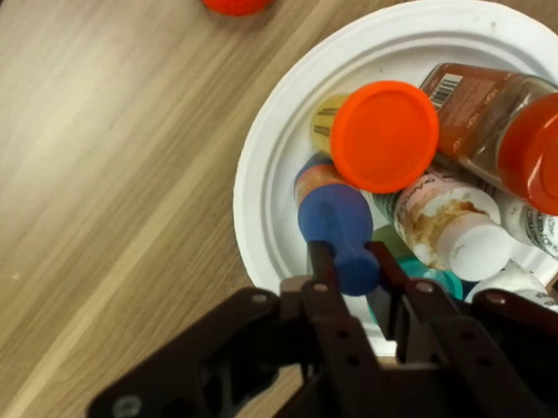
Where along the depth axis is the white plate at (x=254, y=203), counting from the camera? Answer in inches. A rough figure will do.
The white plate at (x=254, y=203) sits about 10 in away.

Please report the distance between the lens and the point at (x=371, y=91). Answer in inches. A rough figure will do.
It's about 7 in away.

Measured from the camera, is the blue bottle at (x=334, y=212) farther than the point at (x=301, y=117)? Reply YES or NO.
NO.

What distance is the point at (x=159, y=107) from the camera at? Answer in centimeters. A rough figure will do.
I'd say 24 cm.

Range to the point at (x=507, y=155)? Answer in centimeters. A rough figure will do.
Maybe 16 cm.

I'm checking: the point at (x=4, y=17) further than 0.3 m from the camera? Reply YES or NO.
NO.

